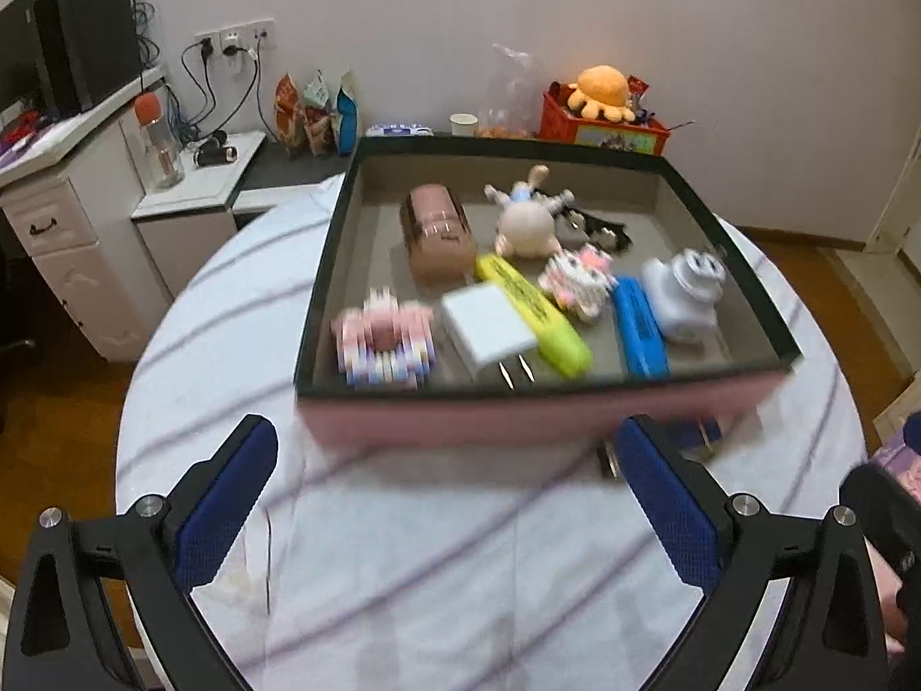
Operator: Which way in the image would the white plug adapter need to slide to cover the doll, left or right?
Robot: left
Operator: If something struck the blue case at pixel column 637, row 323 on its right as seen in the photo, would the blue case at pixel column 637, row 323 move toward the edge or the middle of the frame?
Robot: the middle
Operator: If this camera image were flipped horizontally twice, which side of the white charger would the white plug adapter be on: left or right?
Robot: right
